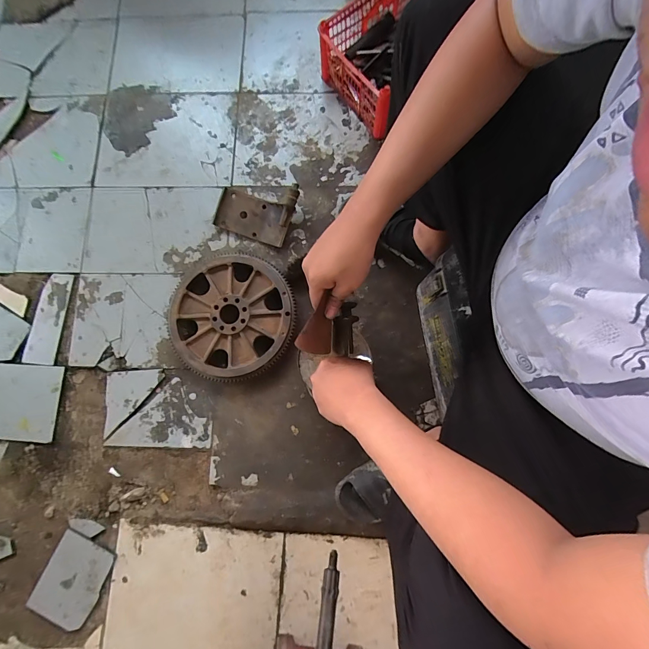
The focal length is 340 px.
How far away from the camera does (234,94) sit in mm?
923

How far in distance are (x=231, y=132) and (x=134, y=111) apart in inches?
10.76

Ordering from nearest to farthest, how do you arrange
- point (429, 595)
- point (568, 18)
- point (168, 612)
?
point (568, 18)
point (429, 595)
point (168, 612)

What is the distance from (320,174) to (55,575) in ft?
3.710

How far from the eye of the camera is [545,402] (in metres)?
0.396

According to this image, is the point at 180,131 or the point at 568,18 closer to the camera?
the point at 568,18

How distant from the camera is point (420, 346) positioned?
83.4cm

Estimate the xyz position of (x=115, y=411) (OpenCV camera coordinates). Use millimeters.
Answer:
(-509, 212, 830)

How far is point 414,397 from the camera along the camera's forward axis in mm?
817

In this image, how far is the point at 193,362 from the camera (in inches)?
31.84

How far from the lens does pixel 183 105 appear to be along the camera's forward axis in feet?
3.048

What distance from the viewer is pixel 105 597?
76.4 cm

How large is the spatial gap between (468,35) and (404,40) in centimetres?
11.2

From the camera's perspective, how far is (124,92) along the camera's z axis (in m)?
0.946

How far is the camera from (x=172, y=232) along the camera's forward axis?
0.904m

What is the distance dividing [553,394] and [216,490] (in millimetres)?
737

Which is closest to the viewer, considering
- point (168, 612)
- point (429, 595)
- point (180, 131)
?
point (429, 595)

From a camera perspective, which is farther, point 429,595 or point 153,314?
point 153,314

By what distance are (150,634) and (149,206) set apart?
1018mm

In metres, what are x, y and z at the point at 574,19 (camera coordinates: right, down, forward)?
(0.179, -0.219, 0.245)

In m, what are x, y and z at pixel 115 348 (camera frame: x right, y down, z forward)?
(-0.528, 0.061, 0.864)

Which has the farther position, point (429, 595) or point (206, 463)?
point (206, 463)

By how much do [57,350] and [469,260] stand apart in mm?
967
